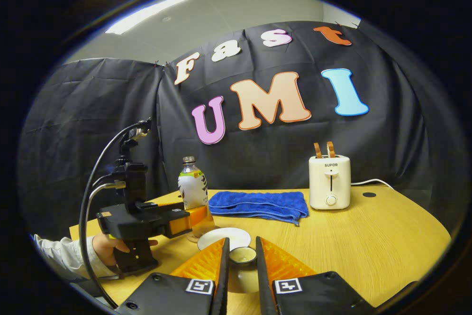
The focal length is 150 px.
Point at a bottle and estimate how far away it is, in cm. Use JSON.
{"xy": [191, 179], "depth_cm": 30.4}
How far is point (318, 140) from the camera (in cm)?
64.4
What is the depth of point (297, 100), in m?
0.642
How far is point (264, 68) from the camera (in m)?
0.672
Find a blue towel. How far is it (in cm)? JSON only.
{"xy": [282, 207], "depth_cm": 43.1}
